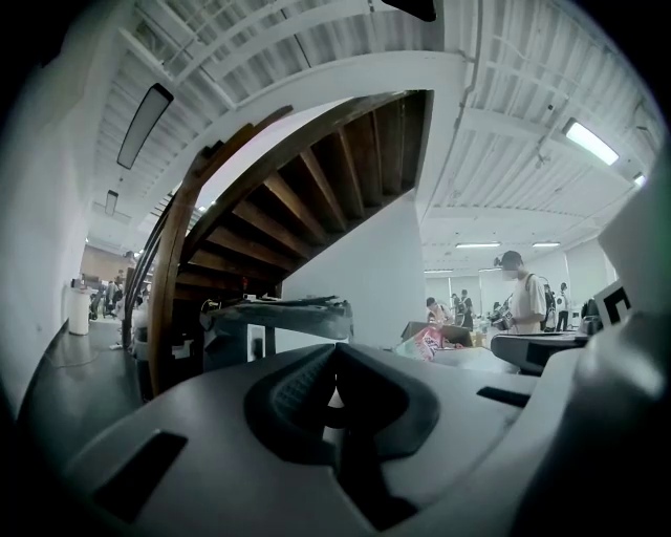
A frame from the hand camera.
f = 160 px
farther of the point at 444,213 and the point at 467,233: The point at 467,233
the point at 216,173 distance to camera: 1.03 metres
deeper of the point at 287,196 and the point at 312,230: The point at 312,230
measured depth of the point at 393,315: 1.75 metres
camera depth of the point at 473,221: 2.51 metres
